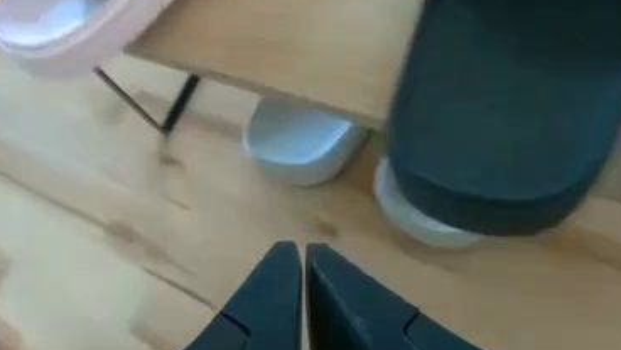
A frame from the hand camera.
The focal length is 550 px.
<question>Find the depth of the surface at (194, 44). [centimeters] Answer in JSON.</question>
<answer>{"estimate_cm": 28.6}</answer>
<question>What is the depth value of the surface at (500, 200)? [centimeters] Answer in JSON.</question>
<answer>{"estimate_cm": 18.3}</answer>
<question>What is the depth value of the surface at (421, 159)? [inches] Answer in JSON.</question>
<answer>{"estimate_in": 7.6}</answer>
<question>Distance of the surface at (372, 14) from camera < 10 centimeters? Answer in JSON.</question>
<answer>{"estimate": false}</answer>
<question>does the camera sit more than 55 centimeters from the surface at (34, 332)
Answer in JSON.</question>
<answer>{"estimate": false}</answer>
